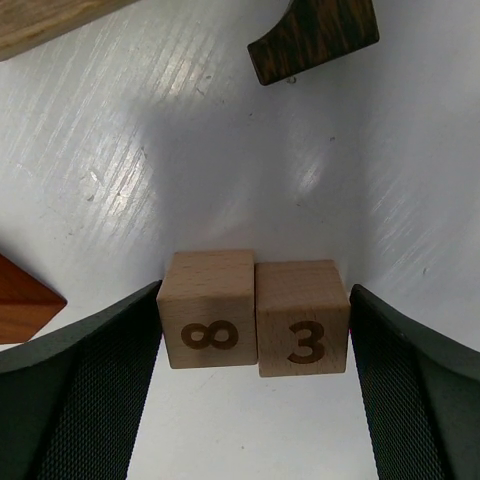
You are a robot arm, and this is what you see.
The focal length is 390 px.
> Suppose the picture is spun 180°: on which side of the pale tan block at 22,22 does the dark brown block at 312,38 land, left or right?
left
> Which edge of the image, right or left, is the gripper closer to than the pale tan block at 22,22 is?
right
